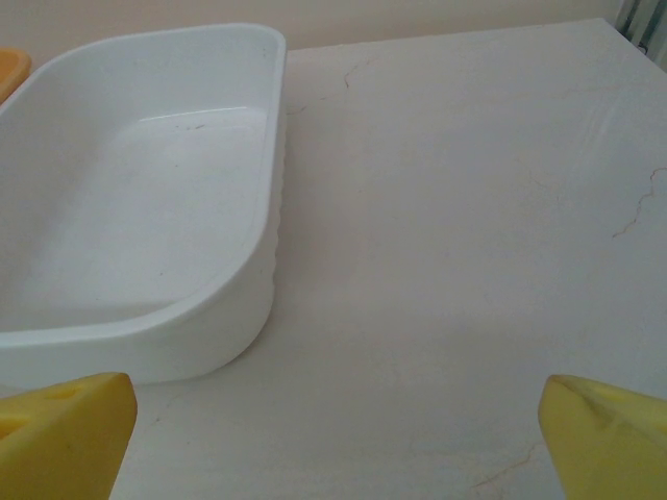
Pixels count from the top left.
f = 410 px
Depth estimate for the point at 573,219, please.
Answer:
approx. 0.222 metres
Is the point at 127,417 located more distant from the camera compared to the point at 232,382?
Answer:
no
Depth to the point at 473,51, please.
Answer:
approx. 0.359 metres
Answer this for the image: the point at 123,32 closer to the camera than the point at 442,171?
Answer:
no
Is distance camera to the point at 655,156 smaller than 0.5 metres?
Answer:
yes
Find the real distance, not the image one, between the point at 655,156 and the point at 442,171.
Answer:
approx. 0.129 metres
